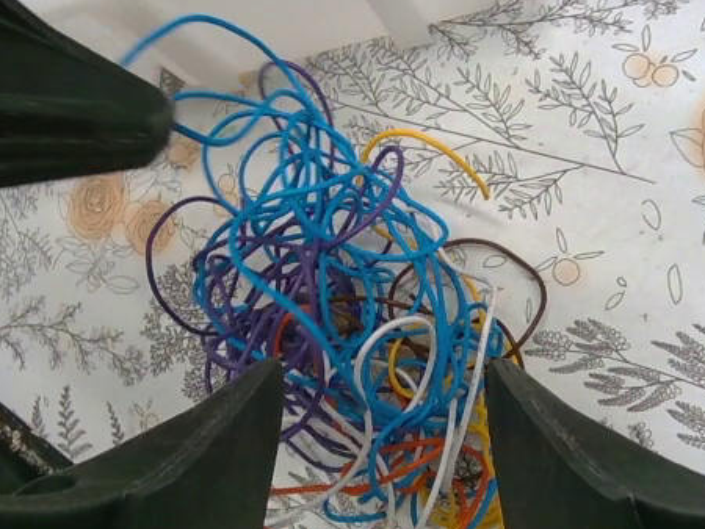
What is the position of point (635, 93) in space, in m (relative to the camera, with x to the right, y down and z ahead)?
(0.099, -0.060, 0.211)

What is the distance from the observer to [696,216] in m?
0.19

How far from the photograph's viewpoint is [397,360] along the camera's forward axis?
206 mm

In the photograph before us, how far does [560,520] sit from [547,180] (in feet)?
0.51

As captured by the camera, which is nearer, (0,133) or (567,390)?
(0,133)

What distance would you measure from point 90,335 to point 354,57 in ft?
0.59

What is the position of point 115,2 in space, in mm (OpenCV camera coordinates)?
(-82, -91, 222)

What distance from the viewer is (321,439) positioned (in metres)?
0.23

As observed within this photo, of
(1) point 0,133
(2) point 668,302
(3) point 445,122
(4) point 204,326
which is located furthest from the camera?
(4) point 204,326

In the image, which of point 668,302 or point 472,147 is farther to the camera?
point 472,147

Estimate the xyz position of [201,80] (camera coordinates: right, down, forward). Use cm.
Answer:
(-6.7, -8.2, 28.3)

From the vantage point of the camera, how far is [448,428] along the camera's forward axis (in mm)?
184

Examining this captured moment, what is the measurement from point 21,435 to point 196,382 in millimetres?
115

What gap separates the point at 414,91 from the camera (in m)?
0.25

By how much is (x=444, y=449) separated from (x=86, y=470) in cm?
11.9

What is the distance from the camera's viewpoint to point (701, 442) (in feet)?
0.59

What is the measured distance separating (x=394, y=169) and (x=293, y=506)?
0.14 meters

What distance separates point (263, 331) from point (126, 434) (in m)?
0.11

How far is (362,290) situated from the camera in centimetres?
22.1

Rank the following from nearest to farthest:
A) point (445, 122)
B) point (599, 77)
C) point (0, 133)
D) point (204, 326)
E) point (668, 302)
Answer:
1. point (0, 133)
2. point (668, 302)
3. point (599, 77)
4. point (445, 122)
5. point (204, 326)

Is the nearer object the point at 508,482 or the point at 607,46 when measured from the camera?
the point at 508,482

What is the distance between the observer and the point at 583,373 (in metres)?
0.20

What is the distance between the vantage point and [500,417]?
12.9cm
